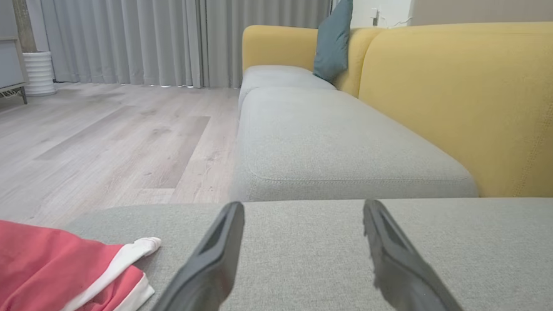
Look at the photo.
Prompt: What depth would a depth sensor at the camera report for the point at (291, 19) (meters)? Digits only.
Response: 3.58

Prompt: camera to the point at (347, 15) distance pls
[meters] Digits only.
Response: 1.83

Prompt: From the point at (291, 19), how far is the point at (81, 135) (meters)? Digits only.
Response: 2.56

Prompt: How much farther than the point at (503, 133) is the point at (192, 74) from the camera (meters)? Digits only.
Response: 3.00

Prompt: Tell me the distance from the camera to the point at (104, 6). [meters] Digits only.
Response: 3.44

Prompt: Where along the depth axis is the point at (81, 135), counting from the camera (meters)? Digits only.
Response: 1.91

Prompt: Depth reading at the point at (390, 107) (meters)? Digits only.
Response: 1.25

